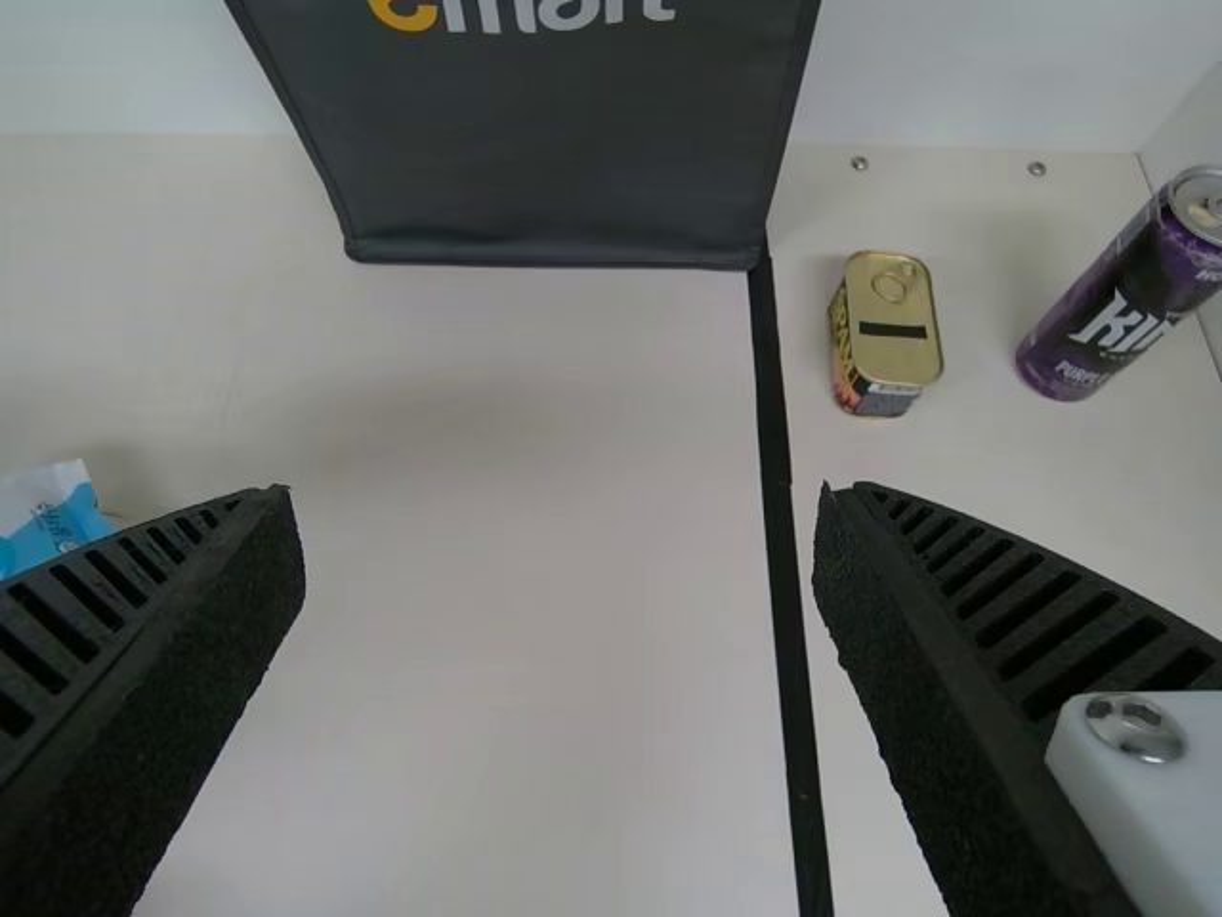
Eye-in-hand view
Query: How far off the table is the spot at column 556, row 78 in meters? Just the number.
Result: 0.152
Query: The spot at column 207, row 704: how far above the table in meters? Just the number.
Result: 0.345
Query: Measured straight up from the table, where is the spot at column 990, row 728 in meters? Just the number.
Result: 0.364
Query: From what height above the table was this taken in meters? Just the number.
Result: 0.436
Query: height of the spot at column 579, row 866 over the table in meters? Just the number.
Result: 0.000
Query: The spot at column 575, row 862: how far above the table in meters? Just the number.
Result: 0.000
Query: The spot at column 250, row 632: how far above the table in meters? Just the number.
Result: 0.337
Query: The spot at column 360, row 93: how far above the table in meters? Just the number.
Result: 0.140
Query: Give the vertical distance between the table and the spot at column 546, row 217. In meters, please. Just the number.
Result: 0.044
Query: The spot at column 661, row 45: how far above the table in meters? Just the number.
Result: 0.173
